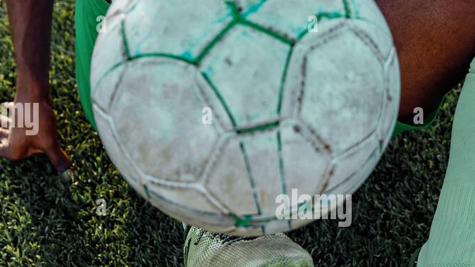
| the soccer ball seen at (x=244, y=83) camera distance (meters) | 0.870 |
